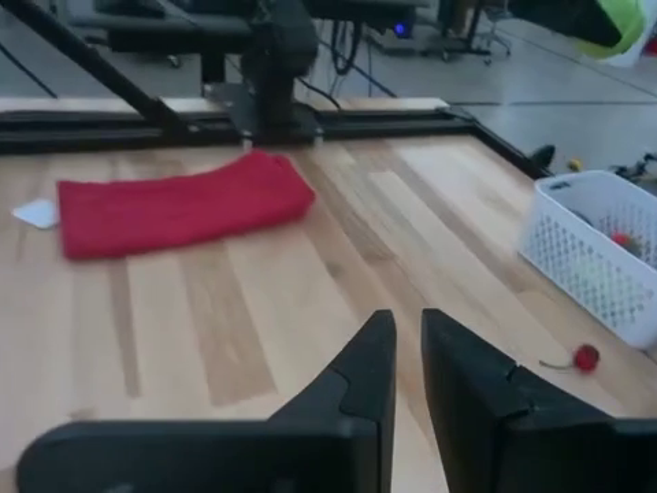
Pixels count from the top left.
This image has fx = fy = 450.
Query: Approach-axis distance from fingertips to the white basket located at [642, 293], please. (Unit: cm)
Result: 27.0 cm
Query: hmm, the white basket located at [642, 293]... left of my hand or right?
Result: right
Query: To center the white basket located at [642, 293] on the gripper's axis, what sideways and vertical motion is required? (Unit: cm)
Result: right: 24.2 cm / down: 12.5 cm
